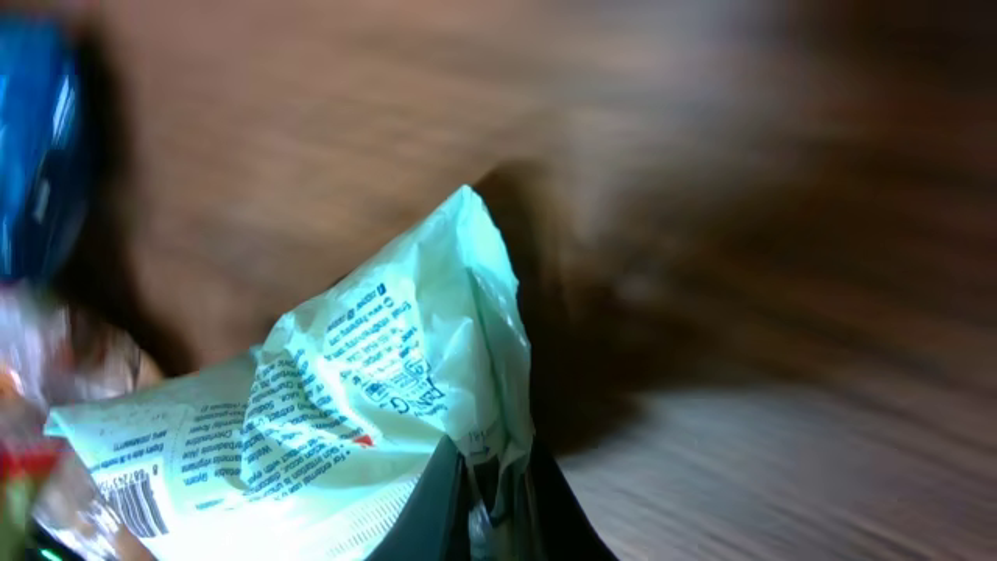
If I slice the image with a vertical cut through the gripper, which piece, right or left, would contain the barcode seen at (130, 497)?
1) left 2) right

1

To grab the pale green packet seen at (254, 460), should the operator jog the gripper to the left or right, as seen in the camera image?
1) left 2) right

1

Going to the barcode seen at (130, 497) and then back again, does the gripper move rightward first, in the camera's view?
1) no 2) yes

1

